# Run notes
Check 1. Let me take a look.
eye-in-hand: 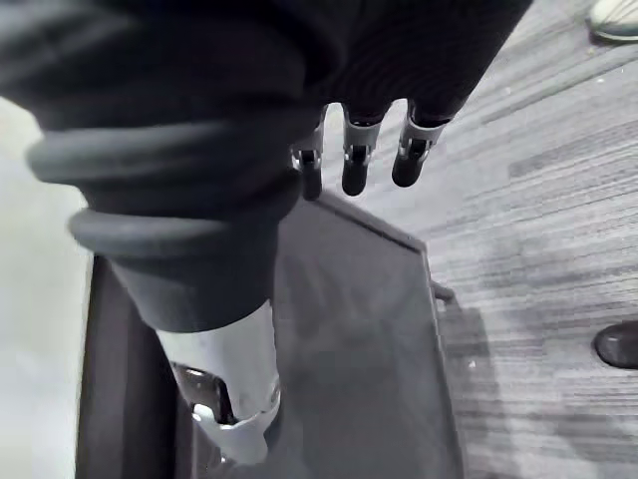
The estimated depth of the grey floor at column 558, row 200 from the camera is 55.8 centimeters.
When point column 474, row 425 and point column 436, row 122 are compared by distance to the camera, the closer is point column 436, row 122.
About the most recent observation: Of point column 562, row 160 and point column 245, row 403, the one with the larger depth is point column 562, row 160.
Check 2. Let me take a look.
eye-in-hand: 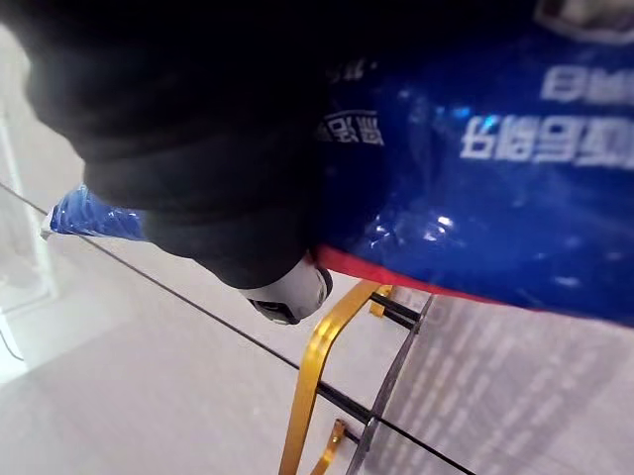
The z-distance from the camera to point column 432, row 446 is 29.8 centimeters.
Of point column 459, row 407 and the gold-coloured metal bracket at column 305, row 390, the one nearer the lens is the gold-coloured metal bracket at column 305, row 390.
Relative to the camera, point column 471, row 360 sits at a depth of 25.3 centimeters.
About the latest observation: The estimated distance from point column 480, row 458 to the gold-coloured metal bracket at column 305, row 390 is 20.5 centimeters.
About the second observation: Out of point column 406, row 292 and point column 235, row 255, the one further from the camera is point column 406, row 292.
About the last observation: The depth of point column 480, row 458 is 27.4 centimeters.
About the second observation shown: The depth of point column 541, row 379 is 22.7 centimeters.
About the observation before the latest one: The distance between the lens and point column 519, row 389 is 54.0 centimeters.
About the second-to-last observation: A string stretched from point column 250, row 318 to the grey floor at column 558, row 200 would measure 69.1 centimeters.
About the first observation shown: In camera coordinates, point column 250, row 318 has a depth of 6.5 centimeters.
